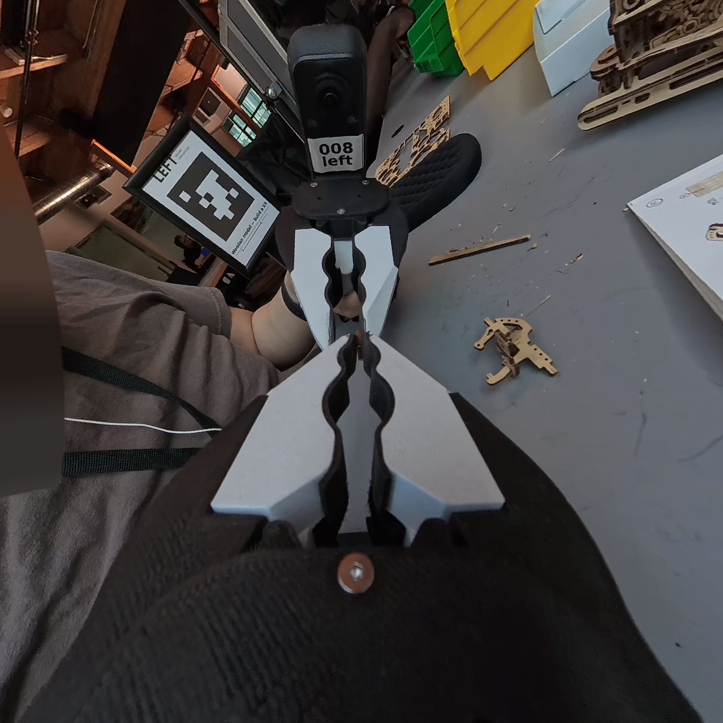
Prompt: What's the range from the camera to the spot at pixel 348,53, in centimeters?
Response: The depth is 16.4 centimeters.

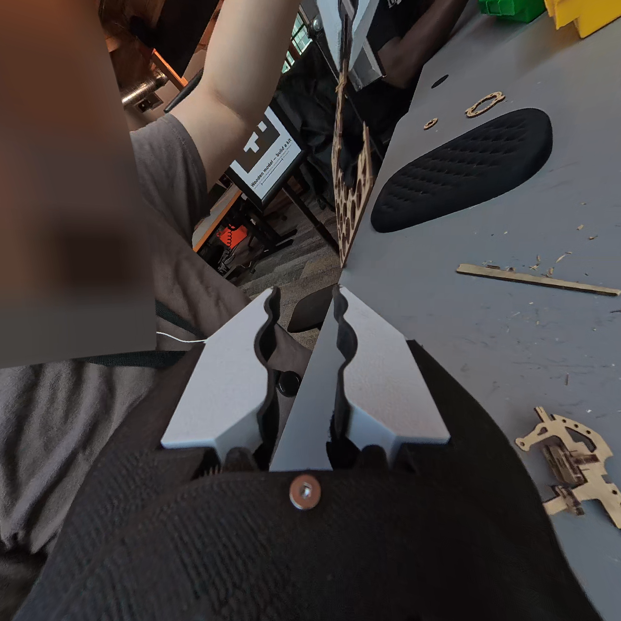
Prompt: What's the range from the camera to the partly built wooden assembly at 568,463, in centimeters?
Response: The depth is 10.6 centimeters.

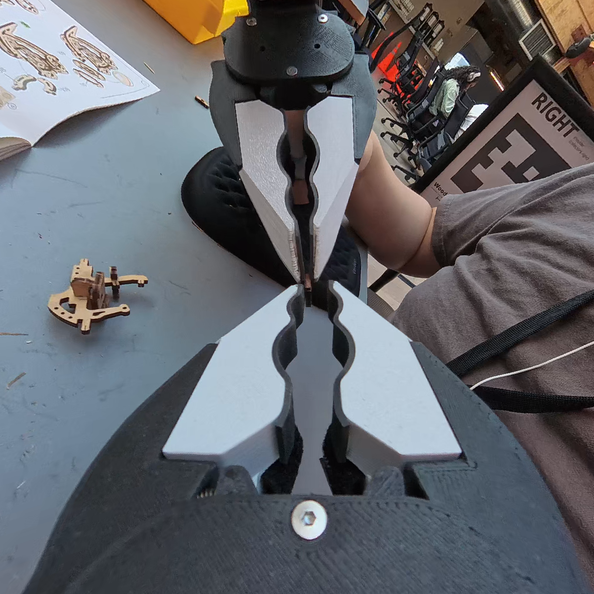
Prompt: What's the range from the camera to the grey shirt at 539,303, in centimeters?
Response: The depth is 21.9 centimeters.

